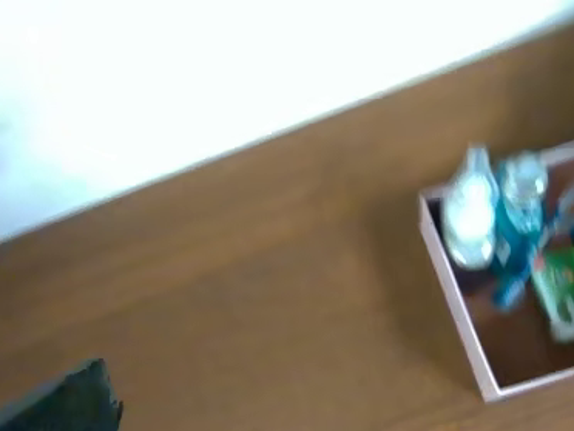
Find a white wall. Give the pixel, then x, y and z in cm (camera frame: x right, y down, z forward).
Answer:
(173,33), at (-10.7, -17.6, 49.9)

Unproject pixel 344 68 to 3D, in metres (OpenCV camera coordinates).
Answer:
(0.071, -0.178, 0.600)

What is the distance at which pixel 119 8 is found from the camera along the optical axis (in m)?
0.46

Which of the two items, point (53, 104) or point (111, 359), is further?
point (111, 359)

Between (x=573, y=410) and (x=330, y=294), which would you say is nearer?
(x=573, y=410)

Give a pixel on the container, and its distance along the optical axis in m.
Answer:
[525, 346], 0.478 m

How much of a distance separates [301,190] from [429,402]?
0.935 feet

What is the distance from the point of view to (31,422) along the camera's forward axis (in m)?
0.08

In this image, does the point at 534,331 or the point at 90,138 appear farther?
the point at 90,138

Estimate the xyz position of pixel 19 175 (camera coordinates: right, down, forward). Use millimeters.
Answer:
(-299, -46, 612)

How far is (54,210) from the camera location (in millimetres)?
685

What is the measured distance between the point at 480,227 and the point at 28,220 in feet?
1.84

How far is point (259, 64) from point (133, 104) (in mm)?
142

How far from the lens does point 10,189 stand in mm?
625

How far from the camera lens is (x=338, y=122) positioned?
2.142ft

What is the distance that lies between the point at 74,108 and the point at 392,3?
353 millimetres

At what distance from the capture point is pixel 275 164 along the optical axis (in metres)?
0.65

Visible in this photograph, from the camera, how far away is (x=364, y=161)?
619 mm

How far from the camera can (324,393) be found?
1.692 ft
